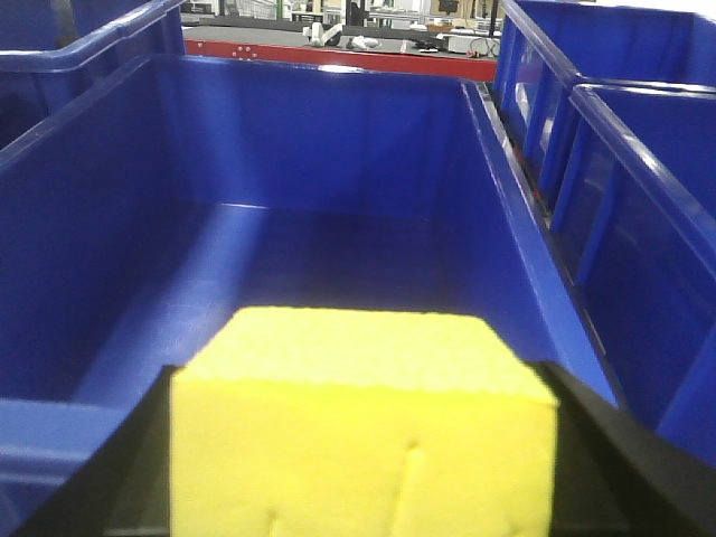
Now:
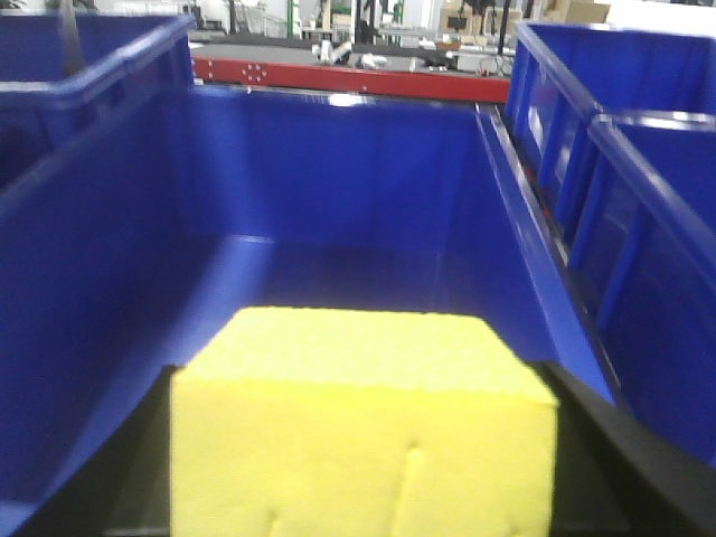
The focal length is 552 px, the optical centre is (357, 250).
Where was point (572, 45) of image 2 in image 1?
[558, 21]
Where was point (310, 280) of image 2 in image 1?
[302, 244]
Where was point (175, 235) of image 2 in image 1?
[169, 202]
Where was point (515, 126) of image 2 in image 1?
[502, 102]
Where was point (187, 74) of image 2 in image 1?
[178, 45]
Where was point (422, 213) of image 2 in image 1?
[410, 179]
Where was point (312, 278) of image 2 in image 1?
[304, 242]
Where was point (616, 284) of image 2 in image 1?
[595, 242]
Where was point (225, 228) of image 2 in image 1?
[218, 196]
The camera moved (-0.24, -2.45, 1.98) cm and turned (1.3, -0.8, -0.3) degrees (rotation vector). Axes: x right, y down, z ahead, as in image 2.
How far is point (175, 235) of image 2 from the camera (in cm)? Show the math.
In image 1: (169, 202)
Lens distortion: small
With the camera's turn undone = (169, 202) rotated by (-1.3, 0.8, 0.3) degrees = (178, 214)
Parallax in y = 214 - 235 = -21 px
Pixels from centre = 214 - 250 = -36 px
Depth = (focal length * move down - pixels from centre * move ahead) / parallax = (552 * (-2.45) - (-36) * 1.98) / (-21) = (-1352.4 - (-71.28)) / (-21) = -1281.12 / (-21) = 61.0 cm
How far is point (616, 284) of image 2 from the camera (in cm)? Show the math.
In image 1: (595, 242)
Lens distortion: small
With the camera's turn undone = (595, 242) rotated by (-1.3, 0.8, 0.3) degrees = (604, 256)
Parallax in y = 256 - 284 = -28 px
Pixels from centre = 256 - 250 = 6 px
Depth = (focal length * move down - pixels from centre * move ahead) / parallax = (552 * (-2.45) - 6 * 1.98) / (-28) = (-1352.4 - 11.88) / (-28) = -1364.28 / (-28) = 48.7 cm
